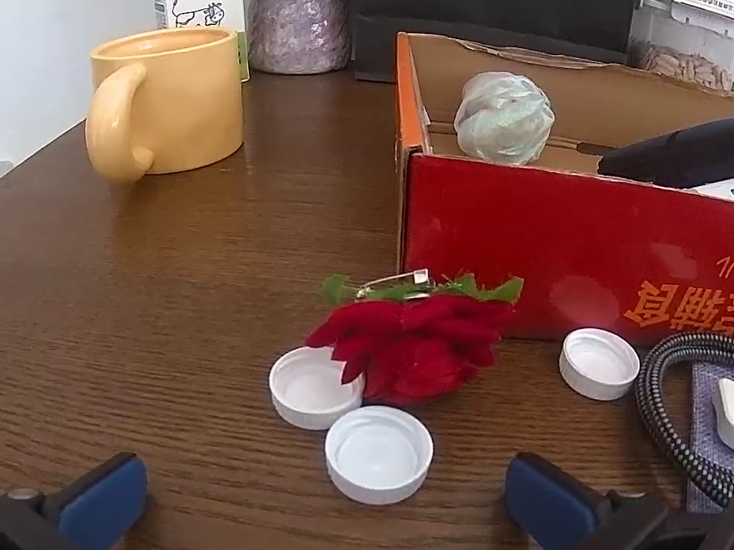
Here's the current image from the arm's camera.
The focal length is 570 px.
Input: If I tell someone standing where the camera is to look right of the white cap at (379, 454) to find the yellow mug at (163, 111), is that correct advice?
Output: no
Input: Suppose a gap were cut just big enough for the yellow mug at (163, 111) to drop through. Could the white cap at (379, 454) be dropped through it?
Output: yes
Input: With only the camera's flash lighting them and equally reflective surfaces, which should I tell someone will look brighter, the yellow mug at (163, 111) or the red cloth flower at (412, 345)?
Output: the red cloth flower
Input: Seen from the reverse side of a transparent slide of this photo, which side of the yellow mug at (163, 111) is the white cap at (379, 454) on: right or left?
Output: left
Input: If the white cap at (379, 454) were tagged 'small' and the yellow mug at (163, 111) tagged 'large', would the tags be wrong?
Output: no
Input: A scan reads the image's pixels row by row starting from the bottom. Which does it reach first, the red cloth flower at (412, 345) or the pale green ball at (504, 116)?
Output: the red cloth flower
